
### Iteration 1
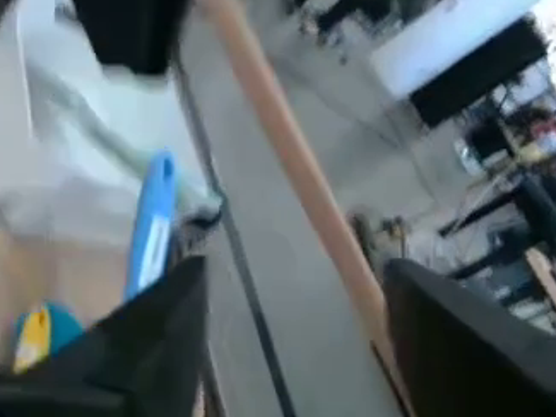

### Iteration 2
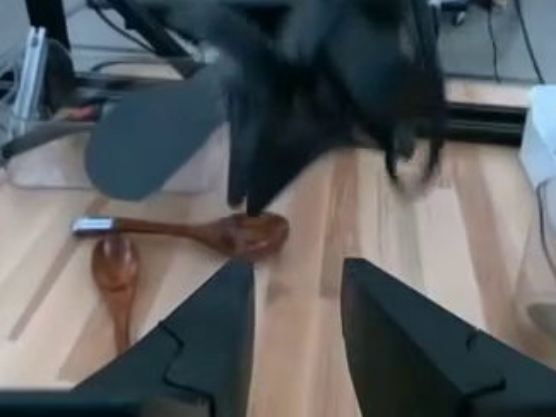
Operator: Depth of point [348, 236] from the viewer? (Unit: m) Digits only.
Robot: 0.53
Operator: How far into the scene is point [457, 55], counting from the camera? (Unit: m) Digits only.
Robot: 3.27
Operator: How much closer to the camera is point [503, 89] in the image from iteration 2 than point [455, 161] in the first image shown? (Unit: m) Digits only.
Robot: 4.37
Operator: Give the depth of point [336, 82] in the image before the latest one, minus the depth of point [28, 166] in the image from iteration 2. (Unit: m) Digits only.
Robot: 4.41
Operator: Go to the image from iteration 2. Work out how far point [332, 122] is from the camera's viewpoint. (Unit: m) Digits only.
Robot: 0.34
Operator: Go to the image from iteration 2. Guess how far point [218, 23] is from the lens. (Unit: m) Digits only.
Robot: 0.28
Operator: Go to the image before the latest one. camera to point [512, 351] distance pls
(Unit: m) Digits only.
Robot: 0.07
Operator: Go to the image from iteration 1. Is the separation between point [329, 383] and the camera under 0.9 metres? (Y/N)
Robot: N.
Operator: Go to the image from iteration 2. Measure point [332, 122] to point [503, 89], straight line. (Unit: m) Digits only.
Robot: 0.55
